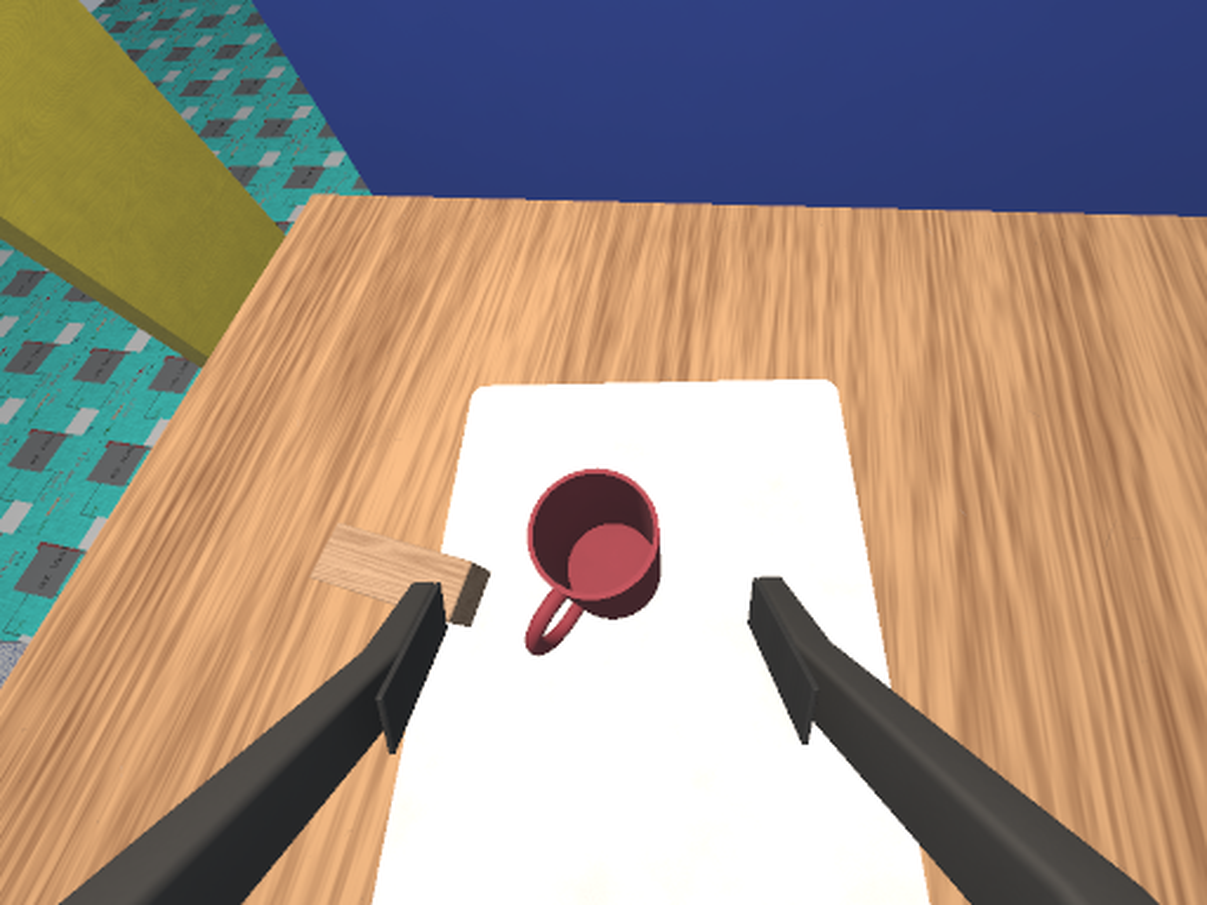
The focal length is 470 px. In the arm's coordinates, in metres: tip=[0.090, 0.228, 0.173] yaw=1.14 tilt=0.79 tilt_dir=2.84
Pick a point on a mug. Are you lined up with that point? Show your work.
Mug: at (592, 552)
Spot straight below the gripper: (638, 641)
Error right in the image ≈ -0.032 m
Error up in the image ≈ 0.061 m
Image right, in the arm's axes = (cos(yaw), sin(yaw)) = (cos(1.14), sin(1.14)) = (0.418, 0.909)
Image up, in the arm's axes = (-sin(yaw), cos(yaw)) = (-0.909, 0.418)
Move = error right * image right + error up * image up = -0.032 * (0.418, 0.909) + 0.061 * (-0.909, 0.418) = (-0.069, -0.004) m
New position = tip + move = (0.090, 0.228) + (-0.069, -0.004) = (0.021, 0.224) m
Length of the move = sqrt((-0.069)^2 + (-0.004)^2) = 0.069 m
Lined up (within 0.02 m)? 0.069 >= 0.02, so no
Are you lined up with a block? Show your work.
Block: at (397, 569)
Spot straight below the gripper: (638, 641)
Error right in the image ≈ -0.162 m
Error up in the image ≈ 0.048 m
Image right, in the arm's axes = (cos(yaw), sin(yaw)) = (cos(1.14), sin(1.14)) = (0.418, 0.909)
Image up, in the arm's axes = (-sin(yaw), cos(yaw)) = (-0.909, 0.418)
Move = error right * image right + error up * image up = -0.162 * (0.418, 0.909) + 0.048 * (-0.909, 0.418) = (-0.111, -0.127) m
New position = tip + move = (0.090, 0.228) + (-0.111, -0.127) = (-0.021, 0.101) m
Length of the move = sqrt((-0.111)^2 + (-0.127)^2) = 0.169 m
Lined up (within 0.02 m)? 0.169 >= 0.02, so no
